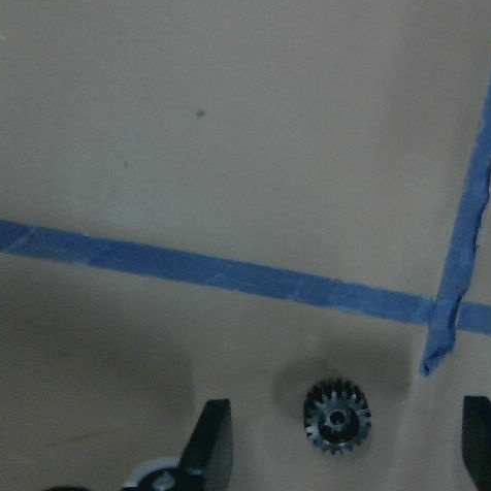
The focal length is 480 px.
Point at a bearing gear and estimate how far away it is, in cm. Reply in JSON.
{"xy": [336, 413], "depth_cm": 15.9}
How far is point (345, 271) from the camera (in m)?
0.157
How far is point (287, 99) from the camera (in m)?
0.148
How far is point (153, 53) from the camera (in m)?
0.144
